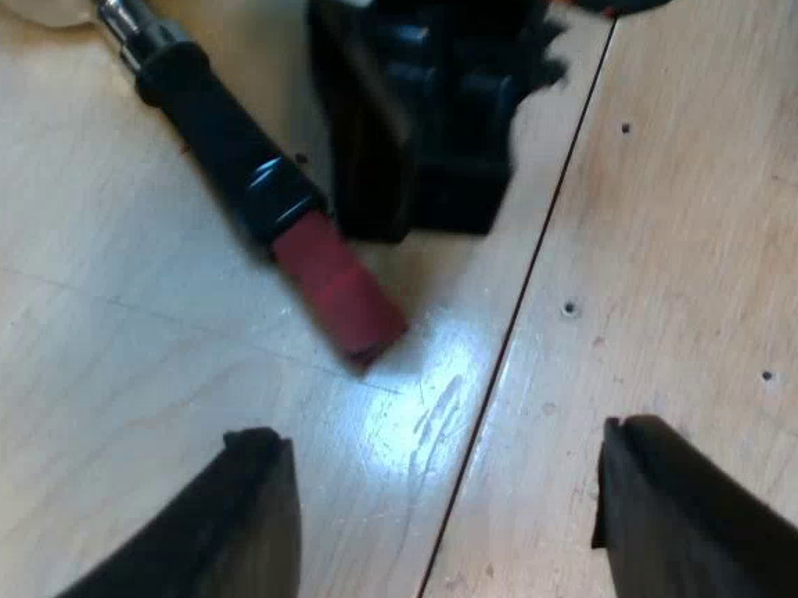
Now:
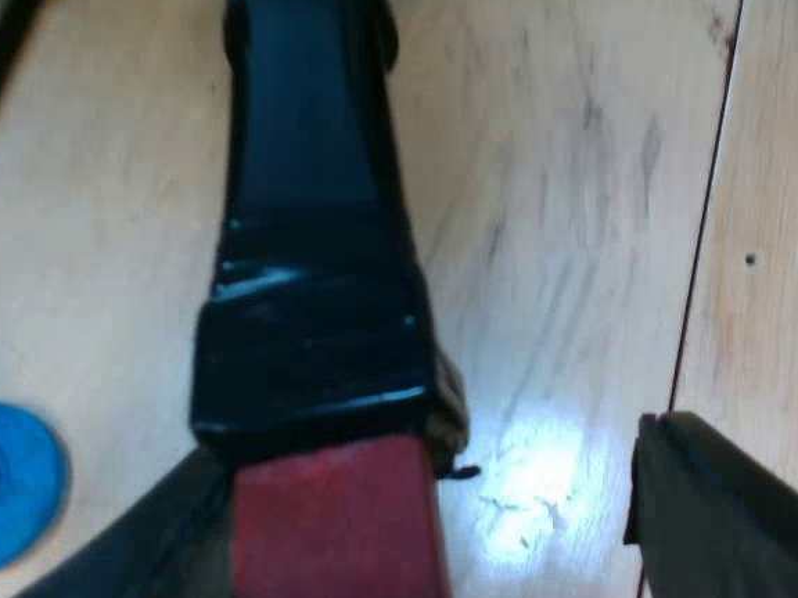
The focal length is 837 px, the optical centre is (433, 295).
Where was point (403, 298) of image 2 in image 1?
moved
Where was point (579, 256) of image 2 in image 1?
hidden
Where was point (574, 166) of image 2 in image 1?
hidden
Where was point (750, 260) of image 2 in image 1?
[626, 128]
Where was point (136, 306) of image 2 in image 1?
[58, 94]
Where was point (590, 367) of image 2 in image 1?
hidden
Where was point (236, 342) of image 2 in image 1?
moved
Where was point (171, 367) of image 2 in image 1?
[87, 154]
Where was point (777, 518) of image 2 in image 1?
on the gripper
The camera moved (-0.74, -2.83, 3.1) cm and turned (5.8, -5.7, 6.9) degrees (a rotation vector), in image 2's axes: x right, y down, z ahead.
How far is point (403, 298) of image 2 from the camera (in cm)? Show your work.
Same point in image 1: it moved, so can't triangulate
Depth by eye ≈ 8.9 cm
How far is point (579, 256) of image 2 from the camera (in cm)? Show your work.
Same point in image 1: hidden, so can't triangulate
Depth by eye ≈ 27.4 cm
